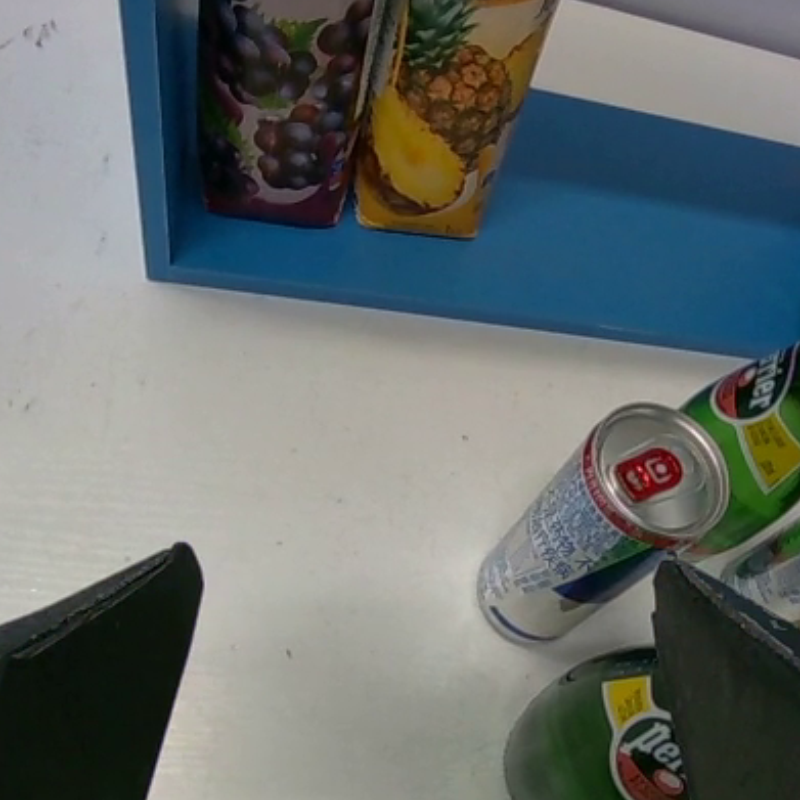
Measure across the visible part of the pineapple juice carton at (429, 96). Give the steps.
Real size ≈ 7.1 cm
Edge pixels: (372, 82), (514, 118)
Size in the image = √((514 − 372)² + (118 − 82)²) = 146 px
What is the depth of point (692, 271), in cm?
50.4
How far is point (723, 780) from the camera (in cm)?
11.2
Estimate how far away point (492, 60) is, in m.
0.354
